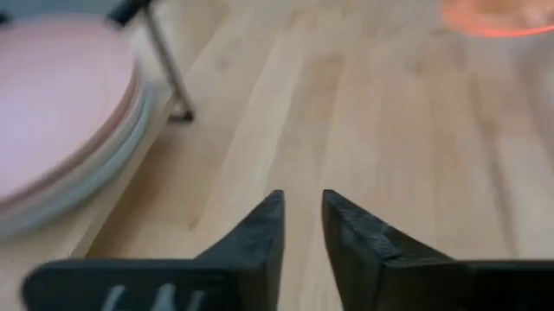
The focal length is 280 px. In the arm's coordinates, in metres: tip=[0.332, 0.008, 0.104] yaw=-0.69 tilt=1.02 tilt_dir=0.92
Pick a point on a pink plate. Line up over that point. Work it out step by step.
Pink plate: pixel (67, 77)
Spot straight below the gripper: (304, 281)
Error right in the picture ≈ -0.178 m
Error up in the picture ≈ 0.132 m
Picture right, in the arm's axes = (cos(yaw), sin(yaw)) = (cos(-0.69), sin(-0.69)) = (0.771, -0.637)
Picture up, in the arm's axes = (-sin(yaw), cos(yaw)) = (0.637, 0.771)
Move = error right * picture right + error up * picture up = -0.178 * (0.771, -0.637) + 0.132 * (0.637, 0.771) = (-0.053, 0.215) m
Target = tip + move = (0.332, 0.008) + (-0.053, 0.215) = (0.279, 0.223) m
Length of the move = sqrt((-0.053)^2 + 0.215^2) = 0.221 m
Already lined up (within 0.02 m)? 0.221 >= 0.02, so no
